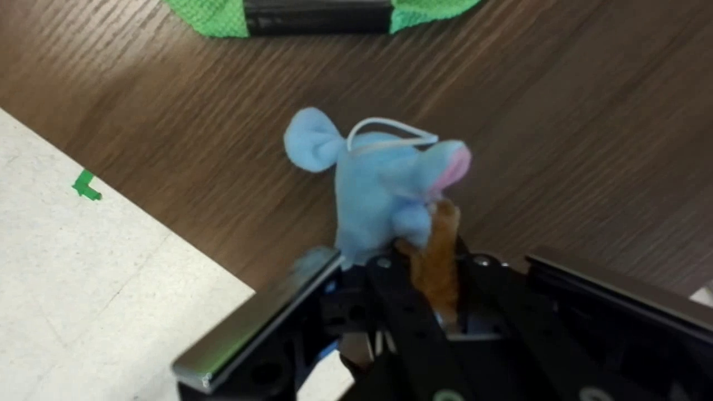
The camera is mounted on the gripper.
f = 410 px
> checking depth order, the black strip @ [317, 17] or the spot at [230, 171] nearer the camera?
the black strip @ [317, 17]
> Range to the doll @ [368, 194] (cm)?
14.8 cm
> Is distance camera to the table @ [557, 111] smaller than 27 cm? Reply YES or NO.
YES
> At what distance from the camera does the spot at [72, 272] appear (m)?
0.945 m
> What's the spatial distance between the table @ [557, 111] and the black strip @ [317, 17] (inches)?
4.4 in
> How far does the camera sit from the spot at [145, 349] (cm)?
103.2 cm
